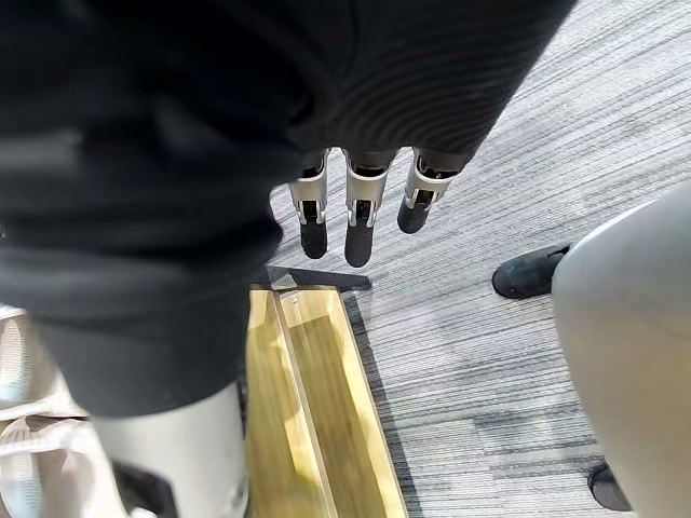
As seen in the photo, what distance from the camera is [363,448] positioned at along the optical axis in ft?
1.657

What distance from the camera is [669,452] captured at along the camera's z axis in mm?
100

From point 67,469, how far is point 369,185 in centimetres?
27.8

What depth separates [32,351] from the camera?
239mm

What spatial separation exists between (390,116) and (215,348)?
5.9 centimetres

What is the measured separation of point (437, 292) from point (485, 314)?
80mm

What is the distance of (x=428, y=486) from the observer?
0.548m

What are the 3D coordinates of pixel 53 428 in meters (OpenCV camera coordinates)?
(-0.203, 0.112, 0.231)

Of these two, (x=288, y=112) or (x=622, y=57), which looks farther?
(x=622, y=57)

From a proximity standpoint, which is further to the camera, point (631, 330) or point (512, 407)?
point (512, 407)

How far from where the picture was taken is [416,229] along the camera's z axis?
18.2 centimetres

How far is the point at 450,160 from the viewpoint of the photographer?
0.341 feet

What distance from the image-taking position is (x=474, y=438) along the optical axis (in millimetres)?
517

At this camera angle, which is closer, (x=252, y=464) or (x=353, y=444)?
(x=252, y=464)

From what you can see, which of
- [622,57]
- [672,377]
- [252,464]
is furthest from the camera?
[622,57]

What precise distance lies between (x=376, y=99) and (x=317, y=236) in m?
0.104

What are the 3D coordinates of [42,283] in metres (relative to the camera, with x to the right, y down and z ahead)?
(-0.038, 0.001, 0.042)

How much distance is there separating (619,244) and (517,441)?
484 mm

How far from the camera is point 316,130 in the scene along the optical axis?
70mm

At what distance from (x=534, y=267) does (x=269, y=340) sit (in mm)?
381

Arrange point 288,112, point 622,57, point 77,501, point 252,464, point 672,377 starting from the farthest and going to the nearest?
point 622,57 → point 252,464 → point 77,501 → point 672,377 → point 288,112

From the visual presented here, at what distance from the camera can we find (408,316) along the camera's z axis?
1.873 feet

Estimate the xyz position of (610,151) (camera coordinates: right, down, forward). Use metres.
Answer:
(0.377, -0.168, 0.443)
